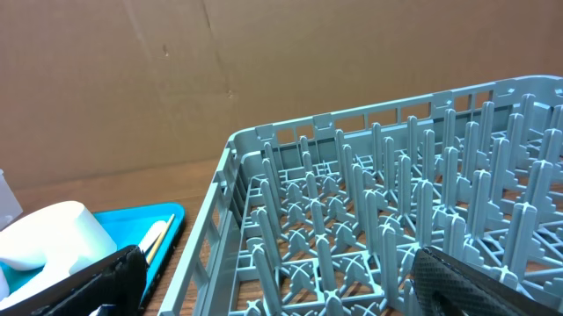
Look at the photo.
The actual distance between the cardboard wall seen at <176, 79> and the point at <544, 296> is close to 0.616 metres.
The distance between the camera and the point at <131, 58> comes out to 0.571 metres.
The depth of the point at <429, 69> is 0.544 metres.
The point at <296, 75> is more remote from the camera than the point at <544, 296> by 0.334 metres.
